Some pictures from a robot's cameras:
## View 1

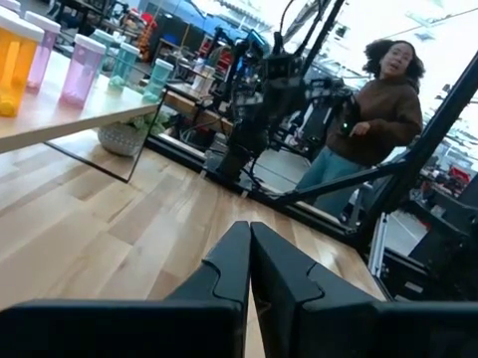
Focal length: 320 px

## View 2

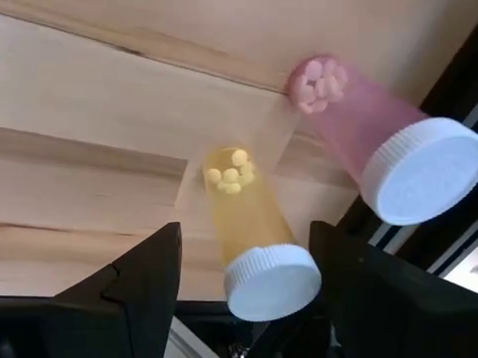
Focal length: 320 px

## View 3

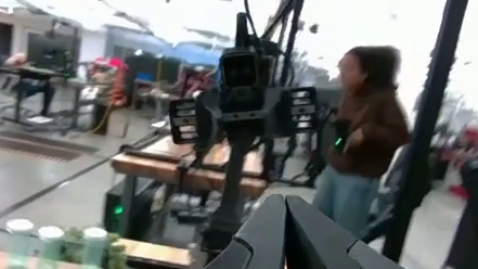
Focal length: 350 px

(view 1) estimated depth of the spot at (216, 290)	6.1 cm
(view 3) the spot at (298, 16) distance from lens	179.6 cm
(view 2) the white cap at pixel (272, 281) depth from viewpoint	8.1 cm
